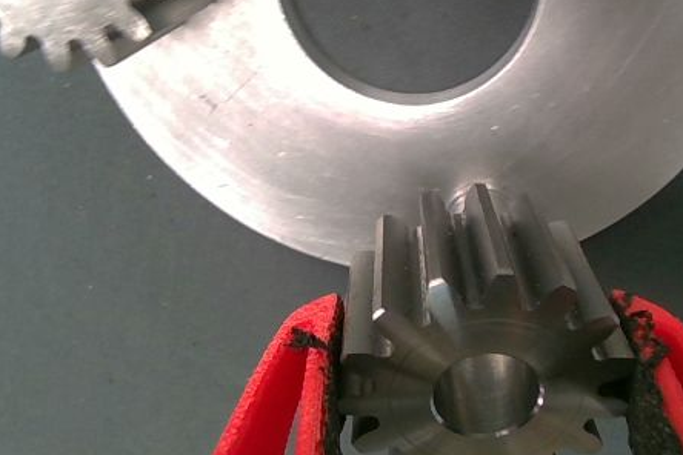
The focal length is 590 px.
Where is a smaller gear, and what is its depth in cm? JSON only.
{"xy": [486, 354], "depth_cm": 8.1}
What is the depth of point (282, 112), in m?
0.131
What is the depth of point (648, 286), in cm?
15.3
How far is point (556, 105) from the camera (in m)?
0.127
